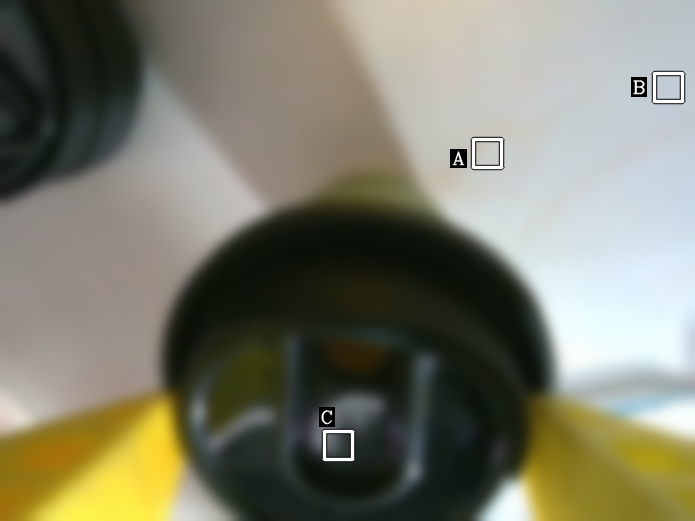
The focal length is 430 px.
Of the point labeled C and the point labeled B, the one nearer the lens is the point labeled C.
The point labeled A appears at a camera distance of 18 cm.
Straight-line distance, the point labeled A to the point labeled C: 14 cm.
